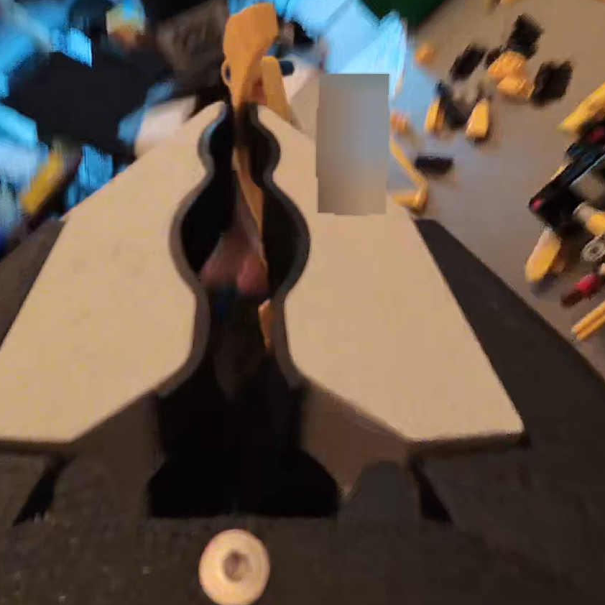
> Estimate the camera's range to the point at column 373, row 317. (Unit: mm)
I'd say 82 mm.
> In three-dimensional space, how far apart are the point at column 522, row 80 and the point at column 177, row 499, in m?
About 0.282 m apart.
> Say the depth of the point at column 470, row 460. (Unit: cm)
That's 7.0 cm.
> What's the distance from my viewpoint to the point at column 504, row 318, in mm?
I'd say 83 mm.
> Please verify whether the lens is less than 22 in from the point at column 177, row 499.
yes
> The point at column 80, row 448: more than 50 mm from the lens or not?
yes
